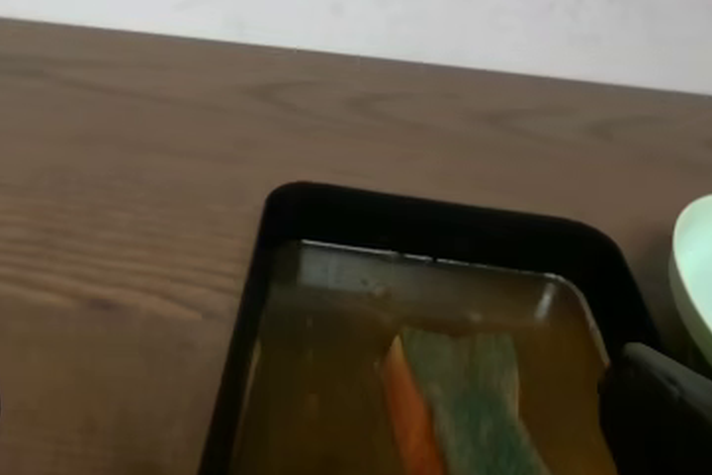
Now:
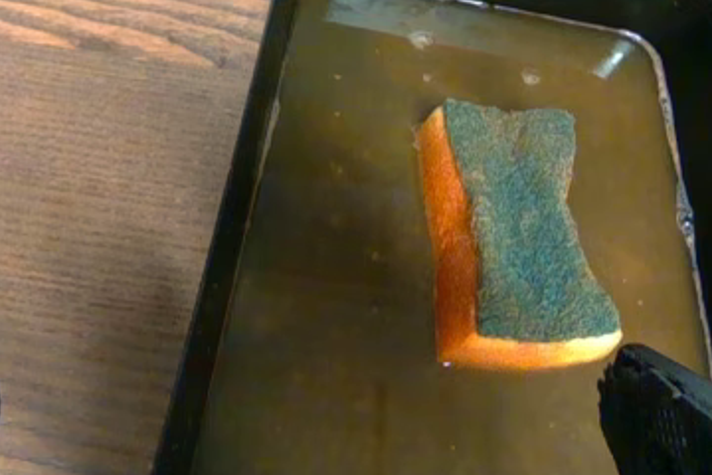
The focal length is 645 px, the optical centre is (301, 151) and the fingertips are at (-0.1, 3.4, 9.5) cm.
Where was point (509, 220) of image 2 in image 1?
[469, 430]
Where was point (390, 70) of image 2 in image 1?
[354, 315]
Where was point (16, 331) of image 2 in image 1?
out of view
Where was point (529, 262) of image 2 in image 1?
[491, 465]
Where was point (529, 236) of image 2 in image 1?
[488, 443]
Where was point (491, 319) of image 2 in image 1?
out of view
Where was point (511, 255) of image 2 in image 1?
[474, 461]
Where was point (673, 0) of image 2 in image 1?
[586, 248]
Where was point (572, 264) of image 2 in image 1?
[528, 463]
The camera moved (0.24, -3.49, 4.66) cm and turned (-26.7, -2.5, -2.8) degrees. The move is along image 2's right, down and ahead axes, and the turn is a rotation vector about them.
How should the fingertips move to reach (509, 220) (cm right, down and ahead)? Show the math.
Match in image 1: (469, 430)
Lens distortion: small
Without the rotation = (469, 430) rotated by (26.7, 2.5, 2.8) degrees = (479, 123)
Disparity in y = 123 - 220 = -97 px
Pixels from centre = 123 - 151 = -28 px
Depth = (focal length * move down - pixels from centre * move ahead) / disparity = (645 * (-3.49) - (-28) * 4.66) / (-97) = (-2251.05 - (-130.48)) / (-97) = -2120.57 / (-97) = 21.9 cm
Right of the camera = (x - centre x) * depth / focal length = (509 - 301) * 21.9 / 645 = 7.1 cm
Down from the camera = (y - centre y) * depth / focal length = (220 - 151) * 21.9 / 645 = 2.3 cm
From the fingertips = (right, down, depth) - fingertips = (7.1, 2.3, 21.9) - (-0.1, 3.4, 9.5) = (7.2, -1.1, 12.4) cm
If I closed now, would that point be between the fingertips? no
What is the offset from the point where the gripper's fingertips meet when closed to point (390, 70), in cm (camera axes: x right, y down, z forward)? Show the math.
Match in image 1: (354, 315)
Lens distortion: small
Without the rotation = (354, 315) rotated by (26.7, 2.5, 2.8) degrees = (382, 12)
Disparity in y = 12 - 70 = -58 px
Pixels from centre = 12 - 151 = -139 px
Depth = (focal length * move down - pixels from centre * move ahead) / disparity = (645 * (-3.49) - (-139) * 4.66) / (-58) = (-2251.05 - (-647.74)) / (-58) = -1603.31 / (-58) = 27.6 cm
Right of the camera = (x - centre x) * depth / focal length = (390 - 301) * 27.6 / 645 = 3.8 cm
Down from the camera = (y - centre y) * depth / focal length = (70 - 151) * 27.6 / 645 = -3.5 cm
From the fingertips = (right, down, depth) - fingertips = (3.8, -3.5, 27.6) - (-0.1, 3.4, 9.5) = (3.9, -6.9, 18.1) cm
If I closed now, would that point be between the fingertips? no
